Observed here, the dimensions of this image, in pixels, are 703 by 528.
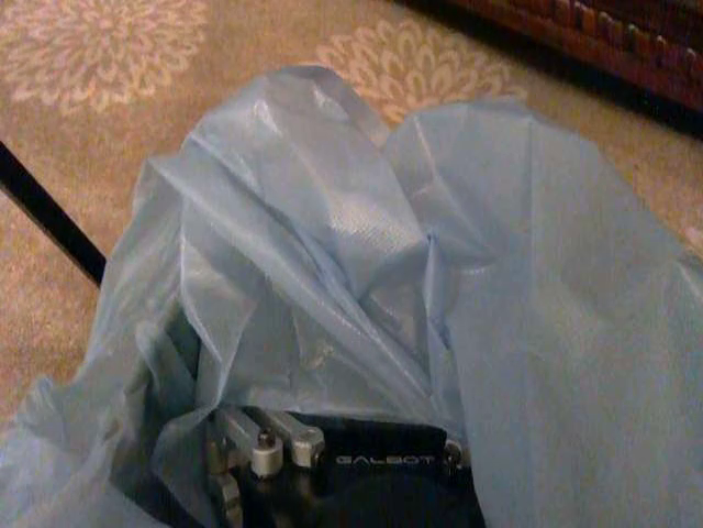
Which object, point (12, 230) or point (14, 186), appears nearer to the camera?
point (14, 186)

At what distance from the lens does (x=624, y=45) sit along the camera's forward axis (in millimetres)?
537

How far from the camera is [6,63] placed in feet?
1.79

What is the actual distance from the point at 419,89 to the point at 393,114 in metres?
0.07

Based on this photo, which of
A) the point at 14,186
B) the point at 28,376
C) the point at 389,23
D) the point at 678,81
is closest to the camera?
the point at 14,186

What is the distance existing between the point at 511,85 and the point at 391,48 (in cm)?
22.5

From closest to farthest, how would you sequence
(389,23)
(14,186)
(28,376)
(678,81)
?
(14,186)
(28,376)
(678,81)
(389,23)

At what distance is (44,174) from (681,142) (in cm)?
101.5

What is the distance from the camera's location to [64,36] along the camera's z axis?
0.59m

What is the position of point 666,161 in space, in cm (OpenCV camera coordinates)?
(53.0, -13.7, 60.9)

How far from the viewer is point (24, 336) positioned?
393 millimetres

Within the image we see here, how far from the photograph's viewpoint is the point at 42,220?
0.897ft

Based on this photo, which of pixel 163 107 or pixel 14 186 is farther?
pixel 163 107

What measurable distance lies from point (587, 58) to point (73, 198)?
0.77m

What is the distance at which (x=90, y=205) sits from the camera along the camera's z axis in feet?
1.54

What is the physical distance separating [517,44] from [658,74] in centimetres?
23.8

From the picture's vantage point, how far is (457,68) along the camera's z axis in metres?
0.65

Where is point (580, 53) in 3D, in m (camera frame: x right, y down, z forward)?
(0.356, -0.256, 0.564)

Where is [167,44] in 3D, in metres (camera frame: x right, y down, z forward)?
(-0.327, -0.288, 0.608)

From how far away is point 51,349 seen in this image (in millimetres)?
390

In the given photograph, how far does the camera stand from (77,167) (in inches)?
19.28

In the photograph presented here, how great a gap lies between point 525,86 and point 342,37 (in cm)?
34.5

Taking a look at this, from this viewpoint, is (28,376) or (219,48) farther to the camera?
(219,48)
